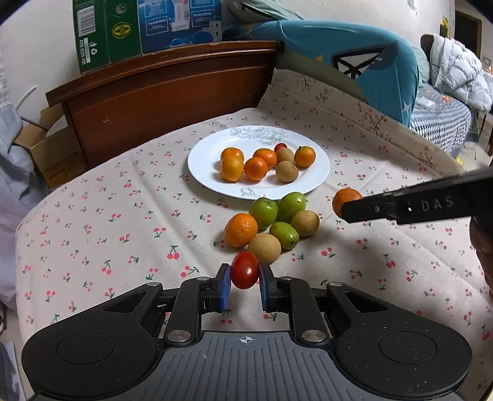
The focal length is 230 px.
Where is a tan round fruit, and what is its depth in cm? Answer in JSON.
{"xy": [266, 247], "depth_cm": 19.6}
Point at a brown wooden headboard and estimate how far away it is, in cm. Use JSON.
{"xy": [127, 103], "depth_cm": 34.1}
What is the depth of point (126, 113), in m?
0.353
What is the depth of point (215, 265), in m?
0.210
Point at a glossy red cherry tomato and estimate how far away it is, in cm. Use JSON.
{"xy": [245, 270], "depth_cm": 14.0}
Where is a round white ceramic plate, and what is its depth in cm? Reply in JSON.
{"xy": [249, 138], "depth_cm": 37.9}
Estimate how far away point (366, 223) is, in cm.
24.2
